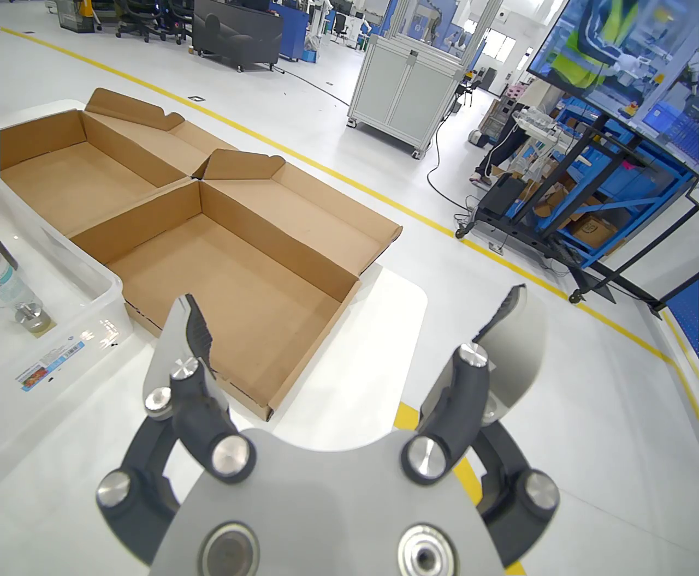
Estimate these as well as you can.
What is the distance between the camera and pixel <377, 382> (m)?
around 0.37 metres

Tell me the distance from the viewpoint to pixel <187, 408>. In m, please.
around 0.07 metres

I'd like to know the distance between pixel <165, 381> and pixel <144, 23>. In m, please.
around 5.05 metres

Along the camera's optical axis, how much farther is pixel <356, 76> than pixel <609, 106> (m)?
around 3.02 metres

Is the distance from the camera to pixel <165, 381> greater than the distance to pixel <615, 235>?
no

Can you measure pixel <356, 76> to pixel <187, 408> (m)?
around 5.49 metres

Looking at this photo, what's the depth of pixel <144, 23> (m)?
around 3.02 metres

